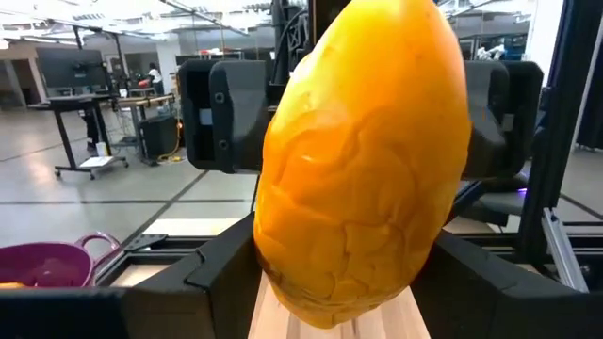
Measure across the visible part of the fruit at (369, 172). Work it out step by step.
True size: about 4.7 cm
Edges: (263, 159), (458, 184)
Apparent size = sqrt((458 - 263)^2 + (184 - 159)^2) = 197 px
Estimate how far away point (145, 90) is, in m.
4.298
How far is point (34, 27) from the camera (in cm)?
410.7
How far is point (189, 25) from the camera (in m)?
4.400
